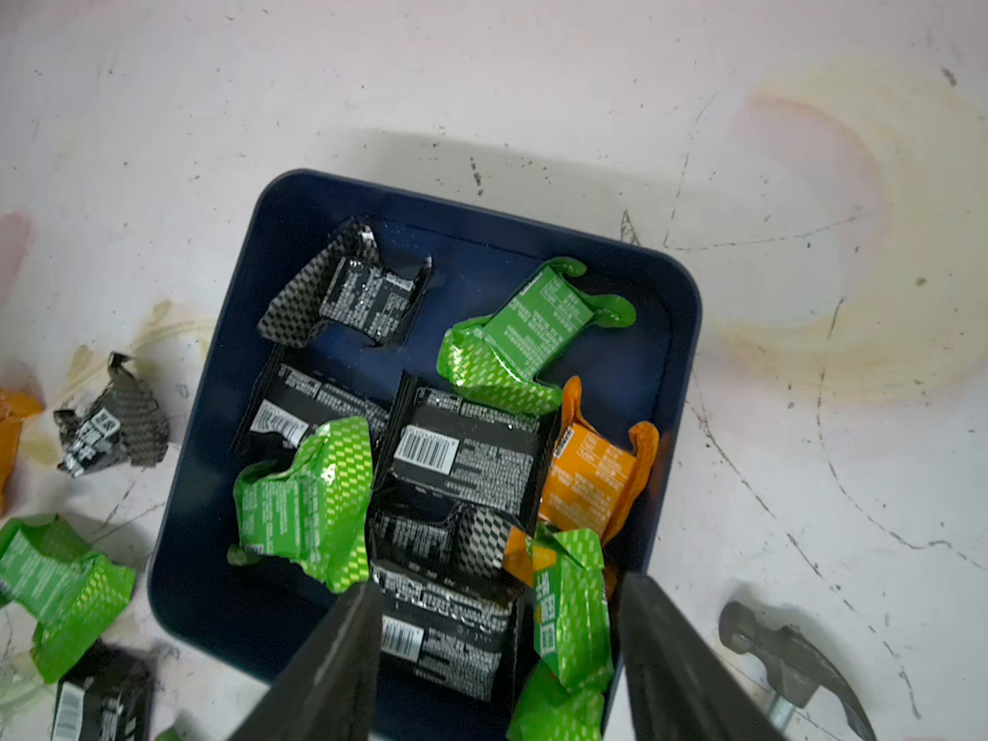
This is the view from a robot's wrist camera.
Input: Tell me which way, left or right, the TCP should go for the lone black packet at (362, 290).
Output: left
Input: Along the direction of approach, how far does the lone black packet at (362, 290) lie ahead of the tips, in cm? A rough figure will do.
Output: 15 centimeters
